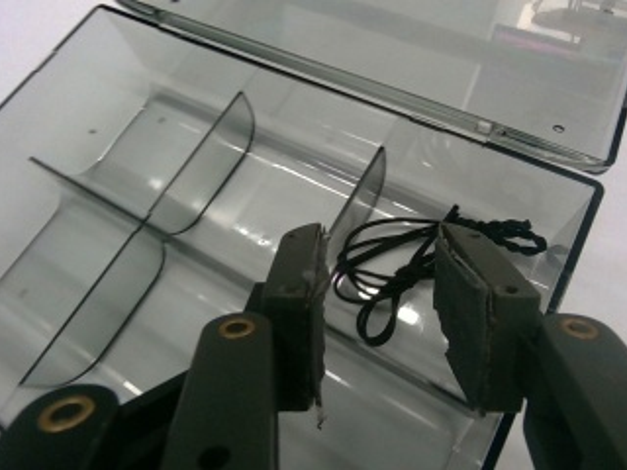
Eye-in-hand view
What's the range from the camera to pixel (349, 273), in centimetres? Looks like 14.2 centimetres.
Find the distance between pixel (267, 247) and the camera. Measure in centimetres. The depth is 15.8 centimetres.
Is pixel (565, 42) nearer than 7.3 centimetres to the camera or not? no
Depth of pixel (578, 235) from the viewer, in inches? Looks like 3.9 inches.
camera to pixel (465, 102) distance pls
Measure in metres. Approximately 0.165 metres.
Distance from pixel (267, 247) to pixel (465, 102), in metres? Best guess: 0.097 metres.
